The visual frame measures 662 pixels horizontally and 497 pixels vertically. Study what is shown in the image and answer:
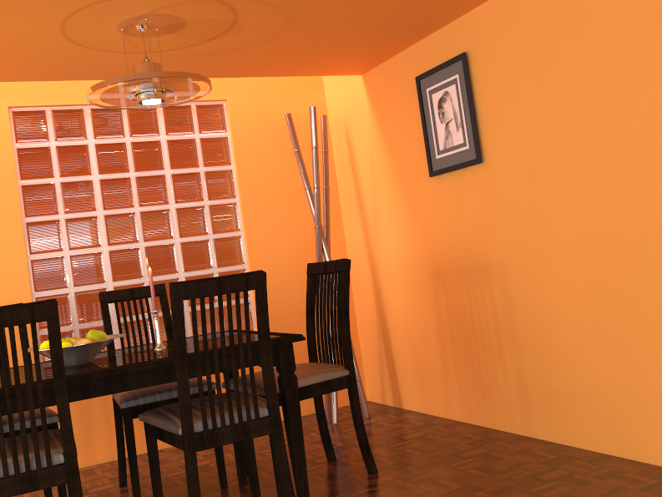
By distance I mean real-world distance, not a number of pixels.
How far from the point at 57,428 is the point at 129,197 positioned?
1.40 m

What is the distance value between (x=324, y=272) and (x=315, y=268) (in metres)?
0.07

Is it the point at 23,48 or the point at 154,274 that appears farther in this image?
the point at 154,274

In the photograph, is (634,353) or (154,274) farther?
(154,274)

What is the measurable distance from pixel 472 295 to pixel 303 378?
0.95 m

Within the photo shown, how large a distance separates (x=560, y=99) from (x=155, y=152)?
6.62 ft

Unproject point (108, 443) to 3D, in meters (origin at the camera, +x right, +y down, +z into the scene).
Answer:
(-1.06, 0.93, 3.49)

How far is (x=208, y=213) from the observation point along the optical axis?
382cm

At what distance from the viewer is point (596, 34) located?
245 cm

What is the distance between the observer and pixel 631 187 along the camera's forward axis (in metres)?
2.40

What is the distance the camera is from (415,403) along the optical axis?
3.70 meters

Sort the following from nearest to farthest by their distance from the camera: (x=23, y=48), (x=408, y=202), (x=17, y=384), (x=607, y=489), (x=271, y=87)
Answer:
(x=17, y=384) → (x=607, y=489) → (x=23, y=48) → (x=408, y=202) → (x=271, y=87)

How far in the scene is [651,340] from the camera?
2403 mm

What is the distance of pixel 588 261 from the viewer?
2.59 meters

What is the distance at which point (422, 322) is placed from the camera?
3.55m

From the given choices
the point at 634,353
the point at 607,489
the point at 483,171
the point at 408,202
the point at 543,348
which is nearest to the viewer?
the point at 607,489

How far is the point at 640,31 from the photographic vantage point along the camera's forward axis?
90.5 inches

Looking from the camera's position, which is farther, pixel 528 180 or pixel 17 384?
pixel 528 180

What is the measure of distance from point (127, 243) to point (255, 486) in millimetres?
1577

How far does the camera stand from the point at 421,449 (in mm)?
2989

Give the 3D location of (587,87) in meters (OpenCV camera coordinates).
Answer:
(0.86, -0.54, 2.51)

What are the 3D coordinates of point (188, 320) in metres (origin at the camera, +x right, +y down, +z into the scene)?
(-0.72, 0.36, 3.73)

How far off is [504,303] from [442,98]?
0.91 m
